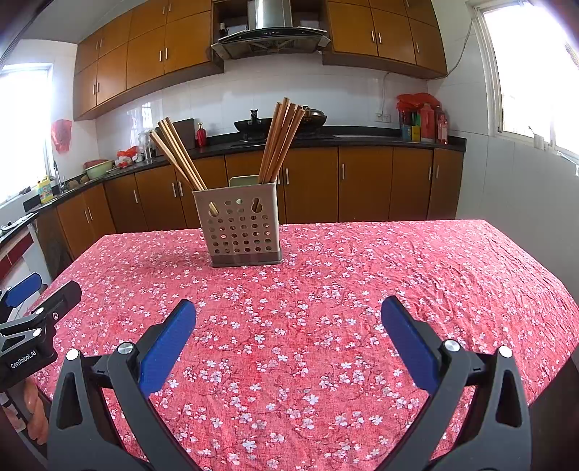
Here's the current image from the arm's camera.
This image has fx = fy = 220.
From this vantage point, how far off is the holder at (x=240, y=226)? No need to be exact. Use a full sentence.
From where the picture was taken, the holder at (x=240, y=226) is about 36 cm away.

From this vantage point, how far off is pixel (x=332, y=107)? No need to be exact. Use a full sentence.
From where the picture was taken, pixel (x=332, y=107) is about 177 cm away.

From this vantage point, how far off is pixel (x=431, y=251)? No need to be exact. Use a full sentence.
From where the picture was taken, pixel (x=431, y=251) is about 39 cm away.

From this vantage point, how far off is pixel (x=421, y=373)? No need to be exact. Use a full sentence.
From where the picture was taken, pixel (x=421, y=373) is about 6 cm away.

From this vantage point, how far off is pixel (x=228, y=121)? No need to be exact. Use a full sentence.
From where the picture was taken, pixel (x=228, y=121) is about 179 cm away.

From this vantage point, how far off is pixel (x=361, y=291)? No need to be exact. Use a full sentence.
From where the picture was taken, pixel (x=361, y=291) is about 31 cm away.

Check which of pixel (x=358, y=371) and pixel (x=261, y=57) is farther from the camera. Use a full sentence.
Of pixel (x=358, y=371) and pixel (x=261, y=57), the camera is farther from pixel (x=261, y=57).

